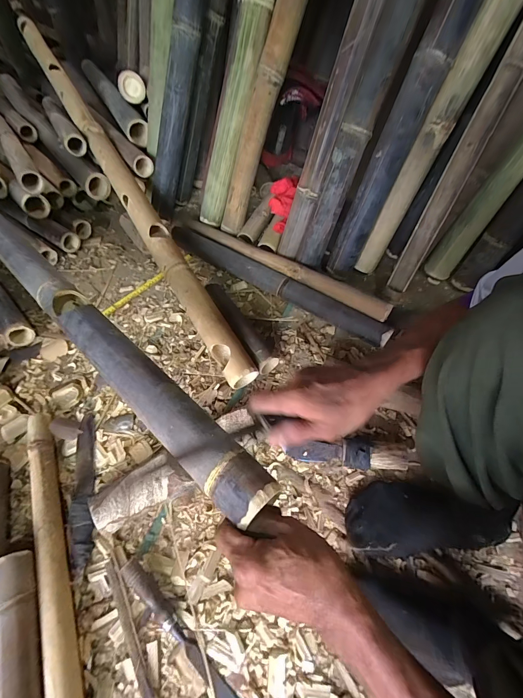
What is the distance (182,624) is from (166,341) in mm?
514

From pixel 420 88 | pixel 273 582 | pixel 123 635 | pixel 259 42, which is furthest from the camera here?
pixel 259 42

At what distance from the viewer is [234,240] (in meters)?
0.839

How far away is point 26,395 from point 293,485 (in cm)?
58.7

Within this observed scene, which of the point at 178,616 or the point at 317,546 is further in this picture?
the point at 178,616

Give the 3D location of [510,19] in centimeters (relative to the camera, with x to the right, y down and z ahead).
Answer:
(41.2, -54.5, 51.1)

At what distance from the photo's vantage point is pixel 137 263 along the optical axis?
0.872 meters

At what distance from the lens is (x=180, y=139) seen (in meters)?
0.805

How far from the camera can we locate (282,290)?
75.0 centimetres

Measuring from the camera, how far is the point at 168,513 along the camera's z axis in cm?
52.9

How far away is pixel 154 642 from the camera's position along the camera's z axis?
437 mm

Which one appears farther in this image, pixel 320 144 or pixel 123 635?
pixel 320 144

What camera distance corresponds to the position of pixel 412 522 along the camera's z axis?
48.0 cm

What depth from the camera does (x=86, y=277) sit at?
849 mm

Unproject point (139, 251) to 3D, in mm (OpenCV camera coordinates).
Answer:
(-356, -282, 896)

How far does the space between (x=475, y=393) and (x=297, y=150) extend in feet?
4.042

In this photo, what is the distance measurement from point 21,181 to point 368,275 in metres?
0.865

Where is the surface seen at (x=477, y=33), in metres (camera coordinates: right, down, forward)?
(0.366, -0.534, 0.523)

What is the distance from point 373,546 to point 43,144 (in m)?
1.463

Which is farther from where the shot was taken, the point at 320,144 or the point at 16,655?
the point at 320,144

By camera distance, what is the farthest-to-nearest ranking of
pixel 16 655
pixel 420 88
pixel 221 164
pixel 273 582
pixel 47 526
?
pixel 221 164 > pixel 420 88 > pixel 47 526 > pixel 16 655 > pixel 273 582

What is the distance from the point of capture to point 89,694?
0.407m

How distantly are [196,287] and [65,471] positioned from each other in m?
0.439
